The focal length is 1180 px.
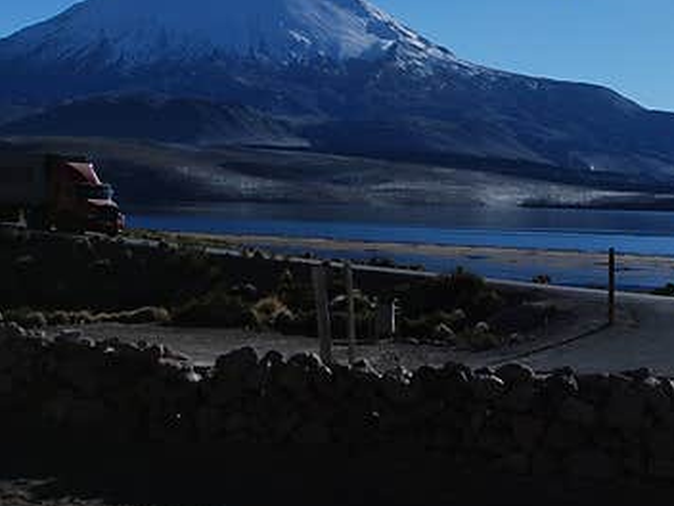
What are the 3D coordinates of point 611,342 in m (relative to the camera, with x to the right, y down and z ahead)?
(4.37, 1.40, 18.88)

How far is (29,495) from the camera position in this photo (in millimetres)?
8434

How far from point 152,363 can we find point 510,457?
3075 mm

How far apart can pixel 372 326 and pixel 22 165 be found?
21721 millimetres

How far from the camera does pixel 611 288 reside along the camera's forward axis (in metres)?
20.8

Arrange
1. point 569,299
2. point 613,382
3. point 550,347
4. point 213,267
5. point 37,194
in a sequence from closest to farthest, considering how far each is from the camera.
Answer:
point 613,382
point 550,347
point 569,299
point 213,267
point 37,194

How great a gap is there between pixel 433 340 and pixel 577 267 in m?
34.5

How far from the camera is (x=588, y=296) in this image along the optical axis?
22993 mm

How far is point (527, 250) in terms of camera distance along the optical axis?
67304 mm

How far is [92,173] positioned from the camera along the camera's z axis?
4000 centimetres

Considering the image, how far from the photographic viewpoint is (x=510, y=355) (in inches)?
733

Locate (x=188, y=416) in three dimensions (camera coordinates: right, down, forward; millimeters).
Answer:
(-1181, 1295, 9561)

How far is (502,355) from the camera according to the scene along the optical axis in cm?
1869

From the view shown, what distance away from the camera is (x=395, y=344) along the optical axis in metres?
20.3

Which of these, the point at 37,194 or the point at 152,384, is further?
the point at 37,194

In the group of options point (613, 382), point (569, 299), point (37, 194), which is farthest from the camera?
point (37, 194)

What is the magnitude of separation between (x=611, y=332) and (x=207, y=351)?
6.64 m

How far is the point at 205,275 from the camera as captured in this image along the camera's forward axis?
27262mm

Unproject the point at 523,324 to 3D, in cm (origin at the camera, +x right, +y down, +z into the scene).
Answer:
(333, 126, 2116)

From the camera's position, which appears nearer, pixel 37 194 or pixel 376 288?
pixel 376 288

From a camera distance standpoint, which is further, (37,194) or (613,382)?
(37,194)

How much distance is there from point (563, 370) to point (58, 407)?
13.7ft

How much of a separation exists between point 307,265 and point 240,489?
62.0 ft
